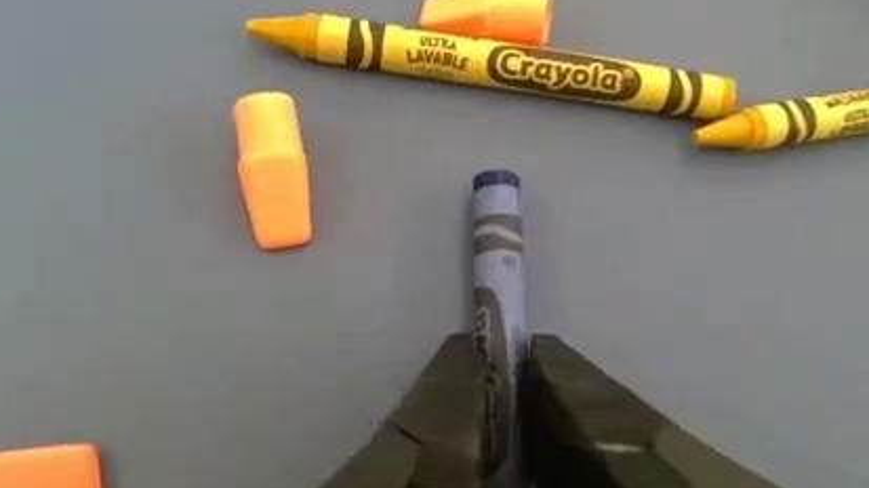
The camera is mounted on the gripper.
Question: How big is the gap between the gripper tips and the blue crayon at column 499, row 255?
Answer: Looks like 2.0 cm.

